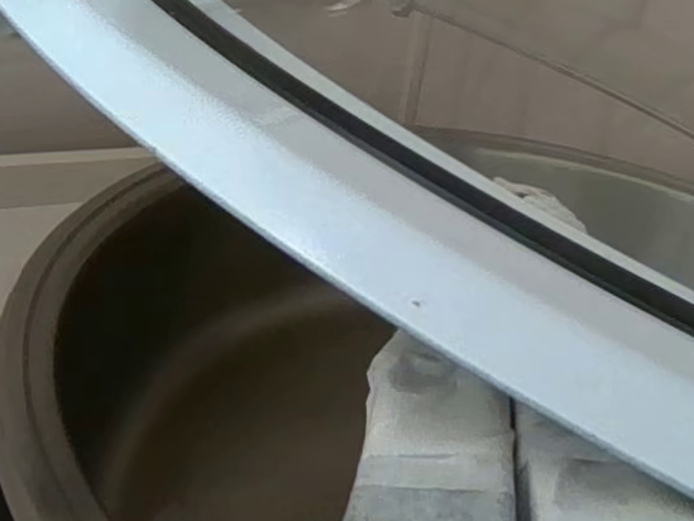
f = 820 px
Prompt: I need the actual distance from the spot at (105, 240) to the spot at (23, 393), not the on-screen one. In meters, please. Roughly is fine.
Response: About 0.09 meters, straight-line.

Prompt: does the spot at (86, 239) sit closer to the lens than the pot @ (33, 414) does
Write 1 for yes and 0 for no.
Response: 0

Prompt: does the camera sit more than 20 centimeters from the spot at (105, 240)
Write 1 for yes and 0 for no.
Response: 1

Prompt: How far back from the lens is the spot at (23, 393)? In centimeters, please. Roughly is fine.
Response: About 19 centimeters from the camera.

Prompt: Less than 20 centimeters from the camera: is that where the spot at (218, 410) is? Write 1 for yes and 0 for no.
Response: 0

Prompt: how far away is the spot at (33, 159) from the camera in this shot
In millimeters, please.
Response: Roughly 515 millimeters.

